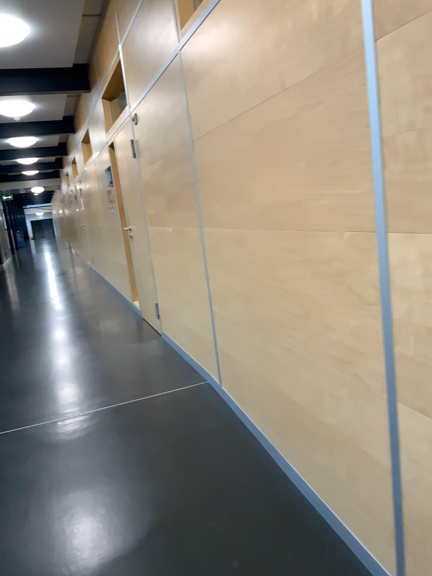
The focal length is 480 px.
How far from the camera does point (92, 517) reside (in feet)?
6.78

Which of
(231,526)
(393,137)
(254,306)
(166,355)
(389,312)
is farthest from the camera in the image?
(166,355)

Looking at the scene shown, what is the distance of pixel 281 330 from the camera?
206 centimetres

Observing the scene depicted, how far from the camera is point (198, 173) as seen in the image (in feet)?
9.06

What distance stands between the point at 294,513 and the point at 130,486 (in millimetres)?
776

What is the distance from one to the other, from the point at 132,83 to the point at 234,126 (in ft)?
7.07

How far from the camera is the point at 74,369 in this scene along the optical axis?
3848 millimetres

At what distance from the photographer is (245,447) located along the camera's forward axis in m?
2.47

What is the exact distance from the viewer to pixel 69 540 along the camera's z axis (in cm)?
195

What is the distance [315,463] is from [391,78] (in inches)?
57.4

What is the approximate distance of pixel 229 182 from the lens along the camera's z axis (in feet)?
7.62

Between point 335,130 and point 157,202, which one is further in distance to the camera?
point 157,202

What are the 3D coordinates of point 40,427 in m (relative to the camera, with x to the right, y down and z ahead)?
(-1.06, 0.88, 2.89)

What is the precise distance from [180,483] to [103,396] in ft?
3.86

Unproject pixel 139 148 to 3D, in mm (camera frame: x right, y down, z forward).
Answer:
(-625, -1102, 3959)

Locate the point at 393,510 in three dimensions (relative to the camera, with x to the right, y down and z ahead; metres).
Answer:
(0.55, 0.71, 1.47)

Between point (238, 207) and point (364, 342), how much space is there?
3.35ft

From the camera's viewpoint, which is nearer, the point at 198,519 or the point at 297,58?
the point at 297,58

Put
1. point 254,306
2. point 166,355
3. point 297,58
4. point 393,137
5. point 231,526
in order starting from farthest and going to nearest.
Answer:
point 166,355 → point 254,306 → point 231,526 → point 297,58 → point 393,137

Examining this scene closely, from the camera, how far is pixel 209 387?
10.6 feet

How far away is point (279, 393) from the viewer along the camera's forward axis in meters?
2.19

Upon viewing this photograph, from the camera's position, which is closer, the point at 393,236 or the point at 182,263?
the point at 393,236

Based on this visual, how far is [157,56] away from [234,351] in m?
1.94
